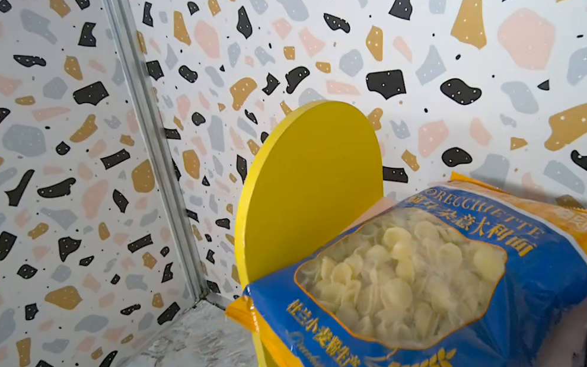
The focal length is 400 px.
What is the distance between the camera and the point at (287, 285)?

About 303 millimetres.

What depth would a depth sensor at the camera report for the point at (51, 262)?

About 799 millimetres.

How far does the point at (396, 366) sit from the point at (144, 188)?

About 784 millimetres.

Is the camera more than 100 millimetres away from the point at (379, 293)? Write 1 for yes and 0 for no.

1

How far is it from the point at (169, 309) over to the point at (287, 285)?

About 787 millimetres.

Check: the point at (30, 225) nearer than 400 millimetres to camera? Write 1 for yes and 0 for no.

0

Checking: how far is the point at (144, 188) from my camera right now?

About 905 millimetres.

